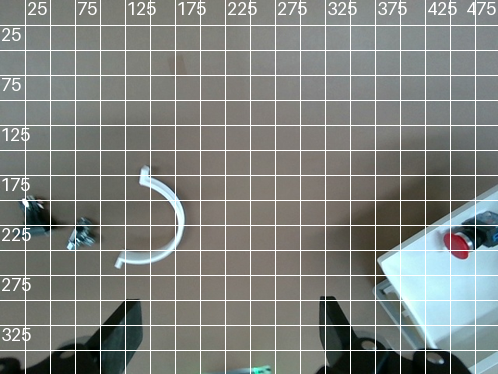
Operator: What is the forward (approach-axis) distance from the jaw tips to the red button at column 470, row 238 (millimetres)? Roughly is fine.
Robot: 242 millimeters
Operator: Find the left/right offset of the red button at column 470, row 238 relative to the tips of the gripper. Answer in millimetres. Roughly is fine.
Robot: right by 308 millimeters
